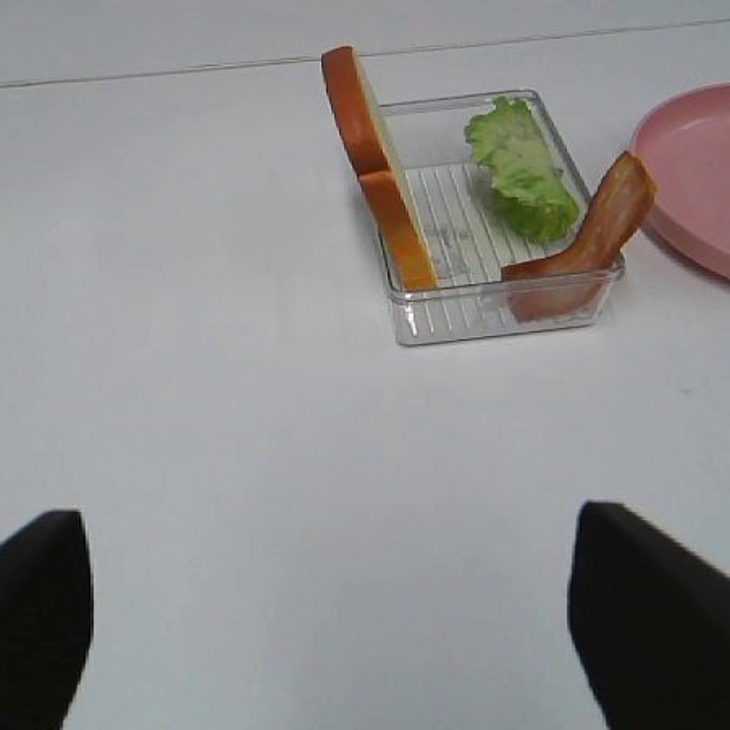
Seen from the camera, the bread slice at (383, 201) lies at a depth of 44.1 centimeters.
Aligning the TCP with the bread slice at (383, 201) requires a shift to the right.
